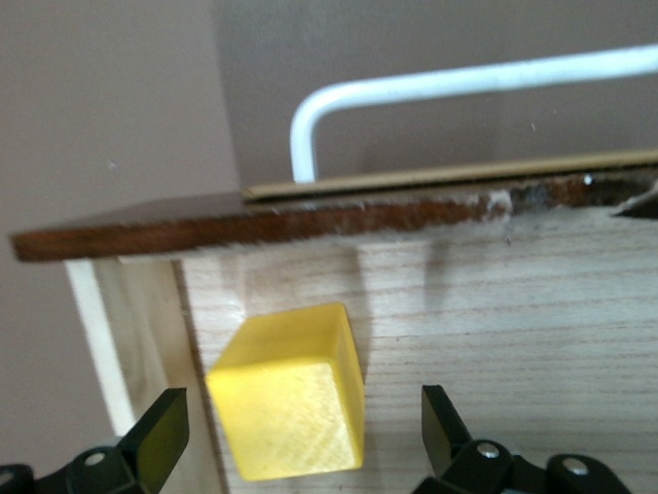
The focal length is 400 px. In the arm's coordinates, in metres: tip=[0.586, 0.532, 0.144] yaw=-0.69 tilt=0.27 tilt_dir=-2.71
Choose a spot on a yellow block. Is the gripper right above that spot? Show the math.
Yellow block: at (294, 395)
Spot straight below the gripper: (305, 393)
Error right in the picture: about 0.001 m
Error up in the picture: about 0.020 m
Picture right, in the arm's axes = (cos(yaw), sin(yaw)) = (cos(-0.69), sin(-0.69)) = (0.771, -0.637)
Picture up, in the arm's axes = (-sin(yaw), cos(yaw)) = (0.637, 0.771)
Move = error right * picture right + error up * picture up = 0.001 * (0.771, -0.637) + 0.020 * (0.637, 0.771) = (0.014, 0.015) m
Target = tip + move = (0.586, 0.532) + (0.014, 0.015) = (0.600, 0.547) m
Length of the move = sqrt(0.014^2 + 0.015^2) = 0.021 m
Lined up (within 0.02 m)? 0.021 >= 0.02, so no
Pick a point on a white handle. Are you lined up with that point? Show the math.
White handle: at (431, 87)
Spot straight below the gripper: (305, 393)
Error right in the picture: about 0.058 m
Error up in the picture: about 0.119 m
Picture right, in the arm's axes = (cos(yaw), sin(yaw)) = (cos(-0.69), sin(-0.69)) = (0.771, -0.637)
Picture up, in the arm's axes = (-sin(yaw), cos(yaw)) = (0.637, 0.771)
Move = error right * picture right + error up * picture up = 0.058 * (0.771, -0.637) + 0.119 * (0.637, 0.771) = (0.121, 0.055) m
Target = tip + move = (0.586, 0.532) + (0.121, 0.055) = (0.707, 0.587) m
Length of the move = sqrt(0.121^2 + 0.055^2) = 0.133 m
Lined up (within 0.02 m)? 0.133 >= 0.02, so no
